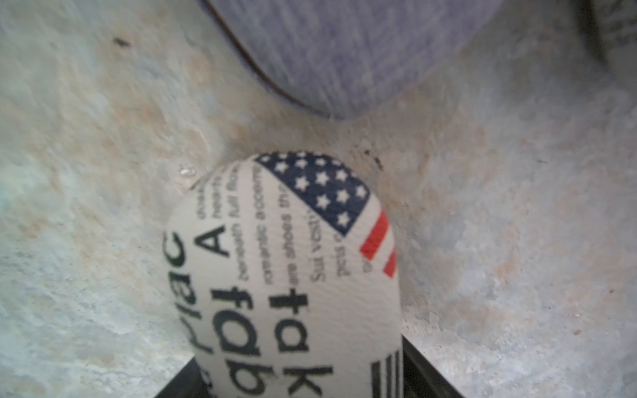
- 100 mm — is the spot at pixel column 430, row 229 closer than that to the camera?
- yep
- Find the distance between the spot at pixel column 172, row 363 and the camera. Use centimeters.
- Estimated at 9.1 cm.
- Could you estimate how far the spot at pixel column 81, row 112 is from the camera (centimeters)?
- The spot at pixel column 81, row 112 sits about 5.9 cm away.
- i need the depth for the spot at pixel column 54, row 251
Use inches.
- Somewhere near 2.8 in.
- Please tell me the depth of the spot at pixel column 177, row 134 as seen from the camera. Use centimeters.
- The spot at pixel column 177, row 134 sits about 6.4 cm away.
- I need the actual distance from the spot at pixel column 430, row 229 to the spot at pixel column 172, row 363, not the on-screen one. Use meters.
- Around 0.120 m.
